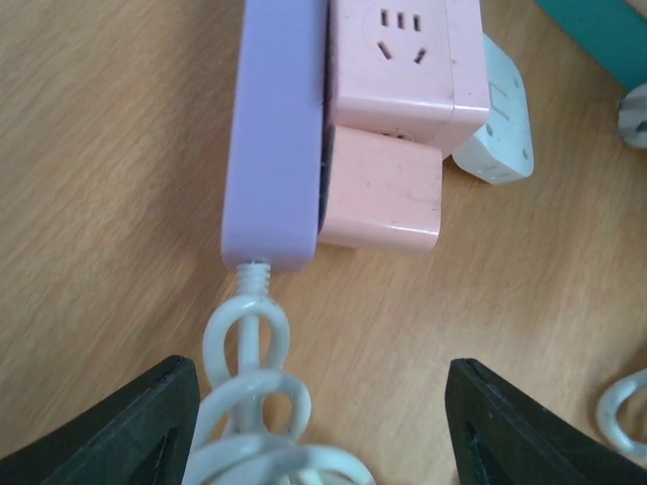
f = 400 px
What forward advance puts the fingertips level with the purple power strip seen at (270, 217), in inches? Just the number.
1.9
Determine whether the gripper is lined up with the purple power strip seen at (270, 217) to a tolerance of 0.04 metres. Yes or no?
Yes.
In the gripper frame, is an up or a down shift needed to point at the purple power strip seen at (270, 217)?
up
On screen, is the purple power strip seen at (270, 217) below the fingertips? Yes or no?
No.
